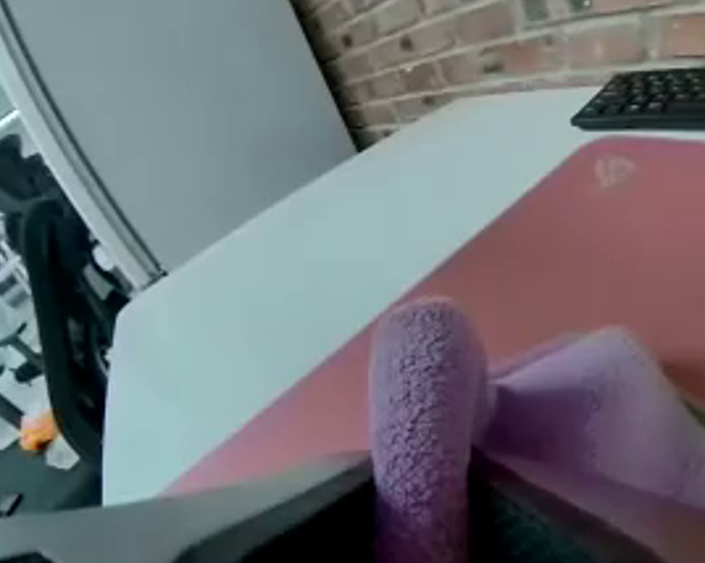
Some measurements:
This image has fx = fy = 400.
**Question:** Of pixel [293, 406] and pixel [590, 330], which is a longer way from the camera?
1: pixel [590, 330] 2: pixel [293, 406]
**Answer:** 2

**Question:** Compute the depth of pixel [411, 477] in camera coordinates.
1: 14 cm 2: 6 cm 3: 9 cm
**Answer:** 3

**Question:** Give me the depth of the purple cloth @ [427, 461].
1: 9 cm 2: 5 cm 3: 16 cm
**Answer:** 1

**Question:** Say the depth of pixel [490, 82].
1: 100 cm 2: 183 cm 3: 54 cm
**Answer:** 3

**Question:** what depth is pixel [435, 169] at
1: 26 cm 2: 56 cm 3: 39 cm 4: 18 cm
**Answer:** 3

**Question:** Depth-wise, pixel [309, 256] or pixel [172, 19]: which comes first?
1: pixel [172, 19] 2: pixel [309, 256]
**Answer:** 2

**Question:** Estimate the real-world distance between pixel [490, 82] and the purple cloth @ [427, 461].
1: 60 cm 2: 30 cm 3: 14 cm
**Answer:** 1

